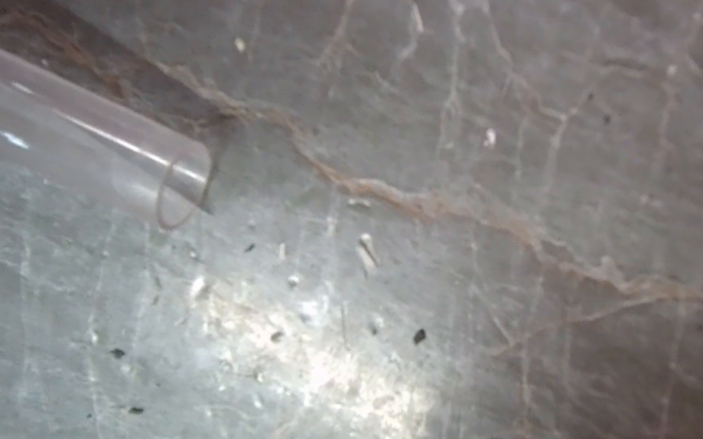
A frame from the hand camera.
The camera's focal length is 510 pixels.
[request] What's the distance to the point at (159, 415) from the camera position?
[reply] 4.5 in
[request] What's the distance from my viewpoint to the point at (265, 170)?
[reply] 4.0 in
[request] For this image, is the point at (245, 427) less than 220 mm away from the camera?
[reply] Yes
